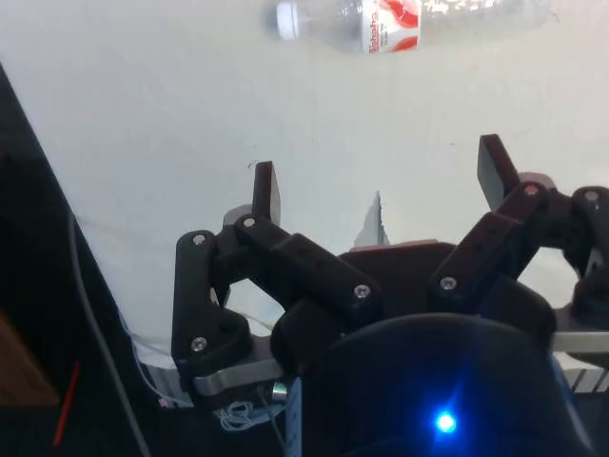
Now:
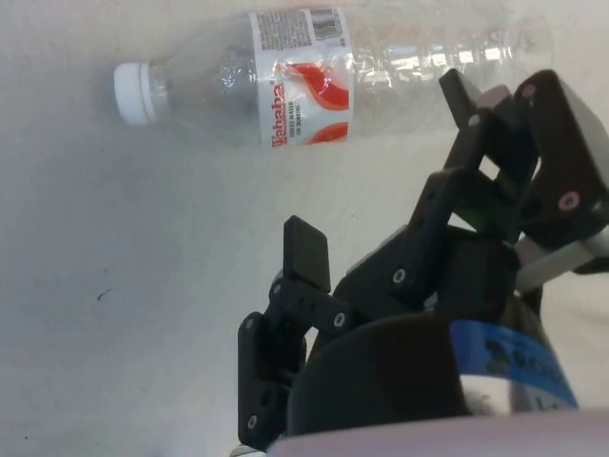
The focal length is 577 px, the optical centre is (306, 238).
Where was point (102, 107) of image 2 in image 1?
[264, 29]
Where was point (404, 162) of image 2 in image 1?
[461, 66]
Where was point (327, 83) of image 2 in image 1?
[405, 11]
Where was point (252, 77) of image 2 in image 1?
[359, 8]
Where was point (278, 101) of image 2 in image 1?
[374, 22]
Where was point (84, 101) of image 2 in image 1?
[254, 26]
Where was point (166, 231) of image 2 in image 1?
[296, 116]
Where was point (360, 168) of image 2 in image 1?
[429, 71]
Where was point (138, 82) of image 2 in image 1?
[291, 13]
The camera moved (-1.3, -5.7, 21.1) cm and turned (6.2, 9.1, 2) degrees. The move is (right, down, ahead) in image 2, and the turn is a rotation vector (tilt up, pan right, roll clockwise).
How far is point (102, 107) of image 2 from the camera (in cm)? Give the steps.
Same point in image 1: (264, 29)
Lens distortion: small
Without the rotation = (264, 29) rotated by (-6.2, -9.1, -2) degrees = (167, 96)
Shift in x = 167 - 102 = 65 px
Pixels from centre = 167 - 306 = -139 px
Depth = (focal length * move right - pixels from centre * move ahead) / shift = (577 * (-1.3) - (-139) * 21.1) / 65 = (-750.1 - (-2932.9)) / 65 = 2182.8 / 65 = 33.6 cm
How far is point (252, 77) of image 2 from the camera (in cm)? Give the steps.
Same point in image 1: (359, 8)
Lens distortion: small
Without the rotation = (359, 8) rotated by (-6.2, -9.1, -2) degrees = (260, 78)
Shift in x = 260 - 252 = 8 px, too small to triangulate
Depth by eye: about 28.3 cm
